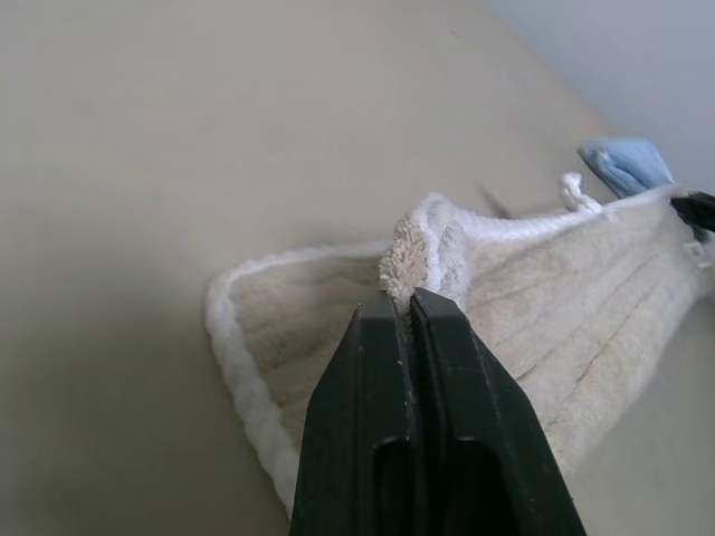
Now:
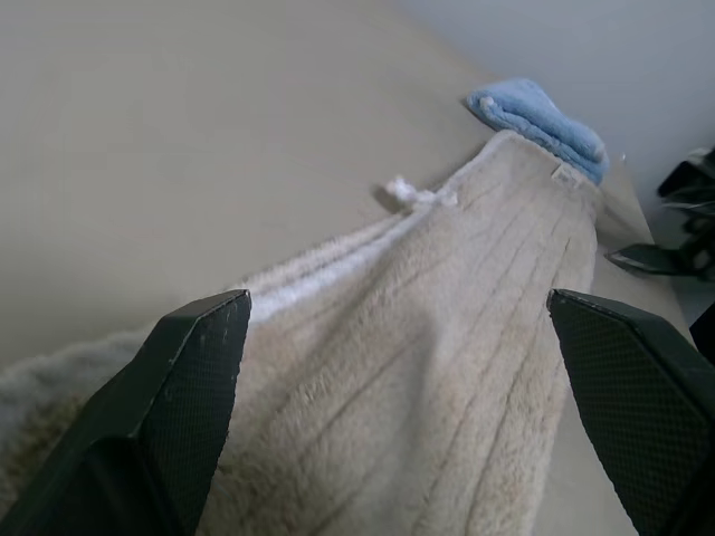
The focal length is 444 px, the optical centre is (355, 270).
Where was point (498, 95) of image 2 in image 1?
[615, 153]
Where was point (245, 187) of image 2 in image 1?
[394, 175]
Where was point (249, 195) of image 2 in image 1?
[396, 182]
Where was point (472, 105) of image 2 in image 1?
[587, 155]
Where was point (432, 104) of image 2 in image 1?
[550, 147]
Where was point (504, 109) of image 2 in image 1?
[616, 166]
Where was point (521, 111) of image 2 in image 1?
[632, 170]
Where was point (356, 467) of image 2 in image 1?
hidden
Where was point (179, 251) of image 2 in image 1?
[350, 204]
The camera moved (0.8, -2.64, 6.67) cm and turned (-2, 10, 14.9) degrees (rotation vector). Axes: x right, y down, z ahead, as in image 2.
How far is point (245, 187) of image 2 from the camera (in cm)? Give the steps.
Same point in image 1: (394, 175)
Lens distortion: small
Without the rotation = (394, 175) rotated by (2, -10, -14.9) degrees = (289, 161)
Disparity in x = 289 - 245 = 44 px
Pixels from centre = 289 - 355 = -66 px
Depth = (focal length · move right - pixels from centre · move ahead) / disparity = (444 · 0.8 - (-66) · 6.67) / 44 = (355.2 - (-440.22)) / 44 = 795.42 / 44 = 18.1 cm
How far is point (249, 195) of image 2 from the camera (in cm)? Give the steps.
Same point in image 1: (396, 182)
Lens distortion: small
Without the rotation = (396, 182) rotated by (2, -10, -14.9) degrees = (293, 168)
Disparity in x = 293 - 249 = 44 px
Pixels from centre = 293 - 355 = -62 px
Depth = (focal length · move right - pixels from centre · move ahead) / disparity = (444 · 0.8 - (-62) · 6.67) / 44 = (355.2 - (-413.54)) / 44 = 768.74 / 44 = 17.5 cm
